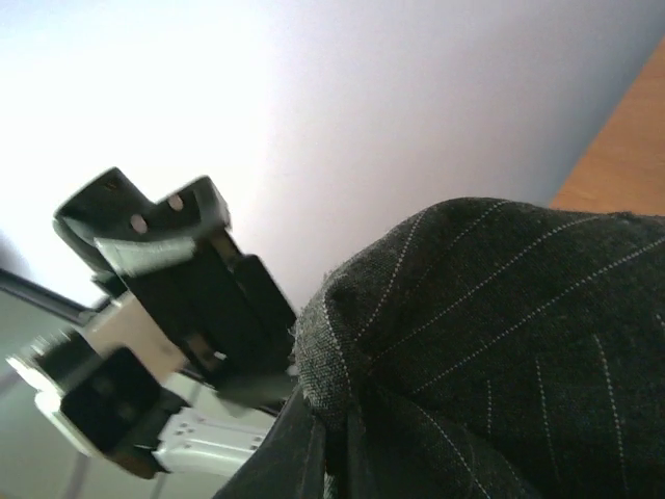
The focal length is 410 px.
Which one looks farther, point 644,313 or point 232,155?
point 232,155

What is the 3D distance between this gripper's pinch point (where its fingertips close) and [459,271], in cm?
5.1

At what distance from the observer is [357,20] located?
22.10 inches

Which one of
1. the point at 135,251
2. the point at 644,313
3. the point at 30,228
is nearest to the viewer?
the point at 644,313

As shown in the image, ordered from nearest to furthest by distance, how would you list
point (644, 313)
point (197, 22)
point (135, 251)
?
point (644, 313) < point (135, 251) < point (197, 22)

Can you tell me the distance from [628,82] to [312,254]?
0.514 meters

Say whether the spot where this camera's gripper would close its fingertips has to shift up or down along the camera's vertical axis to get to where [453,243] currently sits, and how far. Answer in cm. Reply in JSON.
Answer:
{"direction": "up", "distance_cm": 3.4}

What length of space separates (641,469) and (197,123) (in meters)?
0.671

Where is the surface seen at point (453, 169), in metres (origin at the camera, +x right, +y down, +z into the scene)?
(0.183, -0.117, 0.614)

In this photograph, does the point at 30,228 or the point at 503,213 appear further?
the point at 30,228

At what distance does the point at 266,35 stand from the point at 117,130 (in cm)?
29.8

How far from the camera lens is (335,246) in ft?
2.269

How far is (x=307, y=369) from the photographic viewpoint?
8.4 cm

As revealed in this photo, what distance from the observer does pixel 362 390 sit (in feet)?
0.260

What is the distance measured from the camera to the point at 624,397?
10.7cm

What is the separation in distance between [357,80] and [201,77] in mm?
242

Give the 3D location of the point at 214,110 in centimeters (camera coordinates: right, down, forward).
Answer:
(-18.5, -21.5, 63.7)

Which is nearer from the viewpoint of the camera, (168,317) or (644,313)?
(644,313)

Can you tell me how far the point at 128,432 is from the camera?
0.222 metres

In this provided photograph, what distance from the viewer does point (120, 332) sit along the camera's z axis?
0.223m

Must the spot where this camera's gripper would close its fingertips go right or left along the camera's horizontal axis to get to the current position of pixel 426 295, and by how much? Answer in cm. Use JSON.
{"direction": "right", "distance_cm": 2.6}

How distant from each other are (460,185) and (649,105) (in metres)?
0.250

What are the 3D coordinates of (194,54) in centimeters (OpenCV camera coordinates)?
(-20.8, -29.2, 61.1)

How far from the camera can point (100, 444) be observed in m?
0.204

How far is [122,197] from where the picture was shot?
10.98 inches

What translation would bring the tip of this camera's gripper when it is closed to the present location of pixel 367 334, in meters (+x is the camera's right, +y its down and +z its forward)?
(0.007, -0.011, 0.004)

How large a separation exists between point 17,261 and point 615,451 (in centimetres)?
100.4
